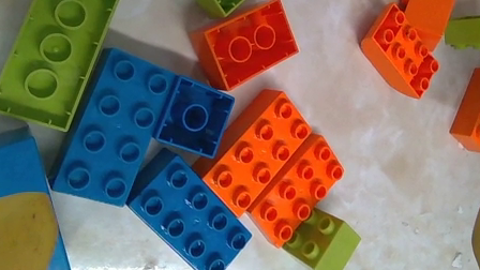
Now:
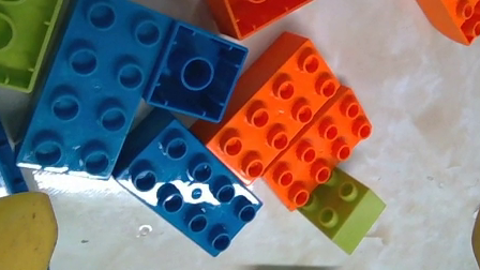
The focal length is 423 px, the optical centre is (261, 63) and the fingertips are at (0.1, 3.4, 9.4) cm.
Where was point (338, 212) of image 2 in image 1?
[318, 244]
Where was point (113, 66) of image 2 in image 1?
[131, 110]
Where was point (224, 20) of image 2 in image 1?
[215, 76]
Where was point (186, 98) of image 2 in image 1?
[187, 137]
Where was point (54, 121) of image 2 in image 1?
[84, 153]
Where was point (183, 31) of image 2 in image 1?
[184, 84]
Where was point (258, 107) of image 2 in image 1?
[244, 146]
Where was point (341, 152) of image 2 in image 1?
[318, 192]
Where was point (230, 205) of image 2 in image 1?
[224, 233]
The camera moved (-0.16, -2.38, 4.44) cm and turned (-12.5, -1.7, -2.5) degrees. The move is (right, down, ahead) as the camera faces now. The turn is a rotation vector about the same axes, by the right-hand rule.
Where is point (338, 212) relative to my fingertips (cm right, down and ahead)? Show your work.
Match in image 1: (318, 244)
Lens distortion: small
Without the rotation = (318, 244) rotated by (12.5, 1.7, 2.5) degrees = (321, 146)
Disparity in y = 146 - 212 = -66 px
Pixels from centre = 146 - 63 = 83 px
Depth = (focal length · move down - pixels from centre · move ahead) / disparity = (423 · (-2.38) - 83 · 4.44) / (-66) = (-1006.74 - 368.52) / (-66) = -1375.26 / (-66) = 20.8 cm
Right of the camera = (x - centre x) · depth / focal length = (338 - 261) · 20.8 / 423 = 3.8 cm
Down from the camera = (y - centre y) · depth / focal length = (212 - 63) · 20.8 / 423 = 7.3 cm
From the fingertips = (right, down, depth) - fingertips = (3.8, 7.3, 20.8) - (0.1, 3.4, 9.4) = (3.7, 3.9, 11.4) cm
Between the fingers? no
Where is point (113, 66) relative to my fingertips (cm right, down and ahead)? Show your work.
Match in image 1: (131, 110)
Lens distortion: small
Without the rotation = (131, 110) rotated by (12.5, 1.7, 2.5) degrees = (145, 12)
Disparity in y = 12 - 66 = -54 px
Pixels from centre = 12 - 63 = -51 px
Depth = (focal length · move down - pixels from centre · move ahead) / disparity = (423 · (-2.38) - (-51) · 4.44) / (-54) = (-1006.74 - (-226.44)) / (-54) = -780.3 / (-54) = 14.4 cm
Right of the camera = (x - centre x) · depth / focal length = (113 - 261) · 14.4 / 423 = -5.0 cm
Down from the camera = (y - centre y) · depth / focal length = (66 - 63) · 14.4 / 423 = 0.1 cm
From the fingertips = (right, down, depth) - fingertips = (-5.0, 0.1, 14.4) - (0.1, 3.4, 9.4) = (-5.1, -3.3, 5.0) cm
Between the fingers? no
